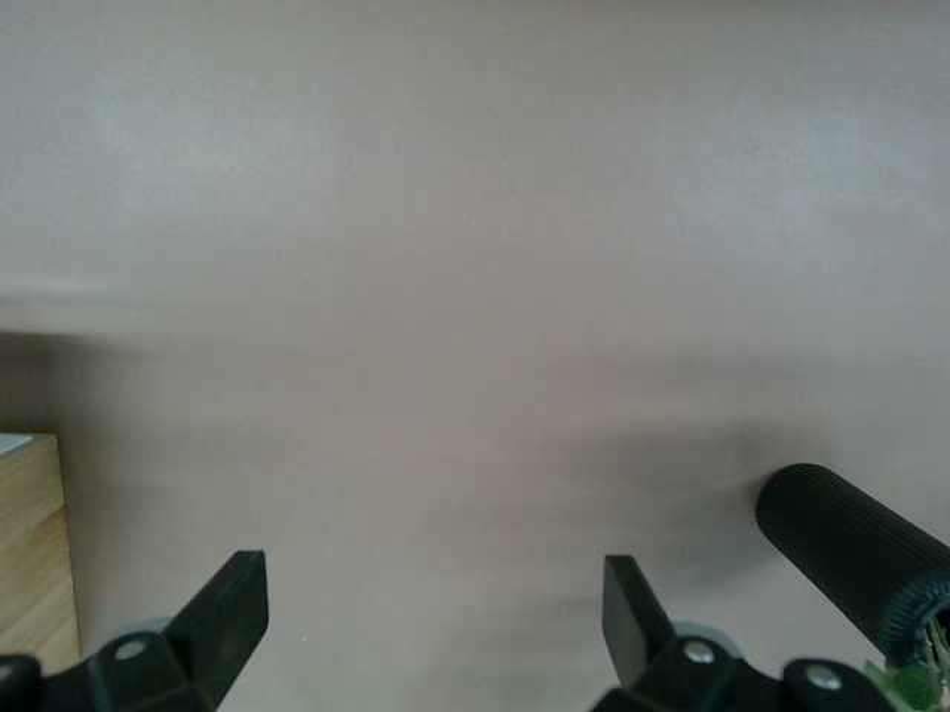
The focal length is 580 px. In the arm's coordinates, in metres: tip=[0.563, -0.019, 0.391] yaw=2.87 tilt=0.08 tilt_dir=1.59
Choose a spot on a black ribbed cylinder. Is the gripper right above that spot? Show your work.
Black ribbed cylinder: pixel (879, 567)
Where the gripper would land: (454, 344)
Error right in the picture ~ 0.318 m
Error up in the picture ~ -0.151 m
Picture right, in the arm's axes = (cos(yaw), sin(yaw)) = (cos(2.87), sin(2.87)) = (-0.963, 0.268)
Picture up, in the arm's axes = (-sin(yaw), cos(yaw)) = (-0.268, -0.963)
Move = error right * picture right + error up * picture up = 0.318 * (-0.963, 0.268) + (-0.151) * (-0.268, -0.963) = (-0.266, 0.231) m
Goal = tip + move = (0.563, -0.019) + (-0.266, 0.231) = (0.297, 0.212) m
Length of the move = sqrt((-0.266)**2 + 0.231**2) = 0.352 m
Lined up (within 0.02 m)? 0.352 >= 0.02, so no
